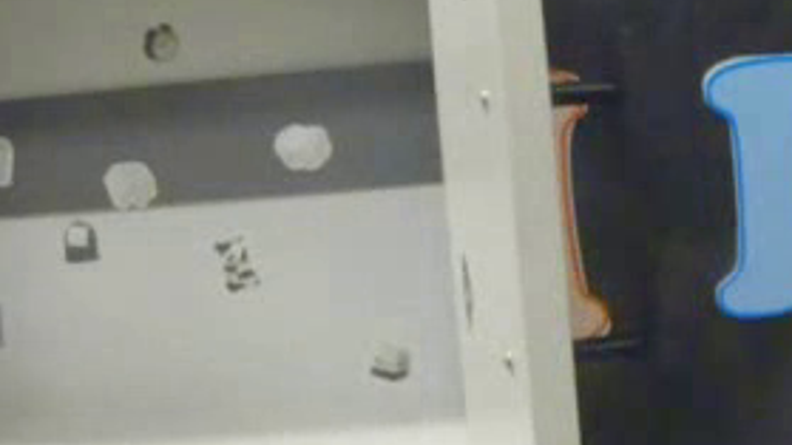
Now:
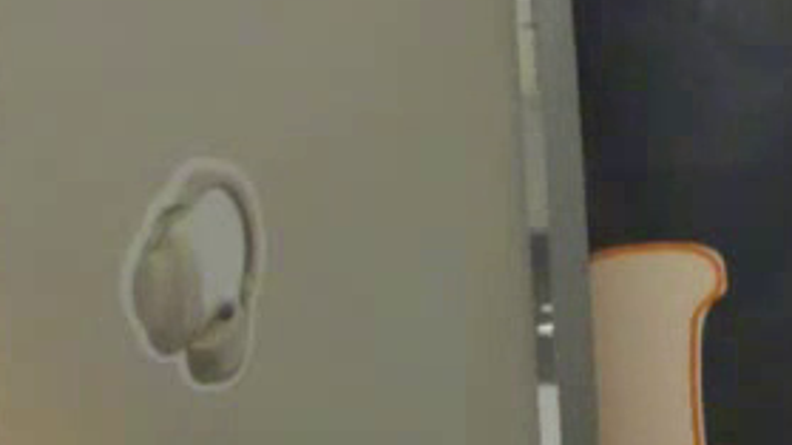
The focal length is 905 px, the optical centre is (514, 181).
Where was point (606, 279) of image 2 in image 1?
hidden
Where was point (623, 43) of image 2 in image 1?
out of view
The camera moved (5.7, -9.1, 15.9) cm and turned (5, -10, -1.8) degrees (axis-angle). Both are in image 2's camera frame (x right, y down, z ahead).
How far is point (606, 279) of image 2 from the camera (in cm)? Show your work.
Same point in image 1: hidden, so can't triangulate
Estimated depth ≈ 69.4 cm
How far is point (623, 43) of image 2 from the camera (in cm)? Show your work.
Same point in image 1: out of view, so can't triangulate
Estimated depth ≈ 70.3 cm
